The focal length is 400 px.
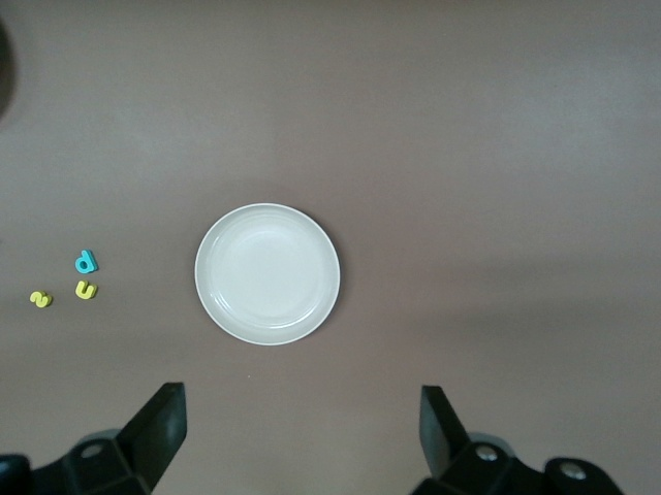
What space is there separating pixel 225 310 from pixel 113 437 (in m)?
0.465

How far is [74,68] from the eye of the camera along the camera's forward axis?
53.2cm

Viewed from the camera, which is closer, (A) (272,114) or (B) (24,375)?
(A) (272,114)

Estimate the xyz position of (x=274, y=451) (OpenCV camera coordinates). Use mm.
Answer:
(-91, 312, 612)

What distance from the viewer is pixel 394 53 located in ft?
1.702

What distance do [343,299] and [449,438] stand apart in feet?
1.504

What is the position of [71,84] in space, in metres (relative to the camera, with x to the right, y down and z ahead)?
(-0.353, -0.224, 0.535)

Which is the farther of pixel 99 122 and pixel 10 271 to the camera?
pixel 10 271

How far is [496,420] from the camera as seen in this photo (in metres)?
0.591

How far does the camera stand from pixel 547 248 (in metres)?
0.552

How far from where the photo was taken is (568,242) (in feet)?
1.806

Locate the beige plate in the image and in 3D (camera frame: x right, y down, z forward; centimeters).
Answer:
[269,274], at (-9.0, 3.6, 56.3)

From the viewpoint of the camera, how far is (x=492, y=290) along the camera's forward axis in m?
0.563

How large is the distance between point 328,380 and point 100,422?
1.188ft

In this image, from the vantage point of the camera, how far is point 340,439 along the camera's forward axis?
606 millimetres

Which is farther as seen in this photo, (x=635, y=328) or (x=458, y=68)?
(x=635, y=328)

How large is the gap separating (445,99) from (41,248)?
0.604 m

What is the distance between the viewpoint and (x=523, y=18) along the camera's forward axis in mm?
509
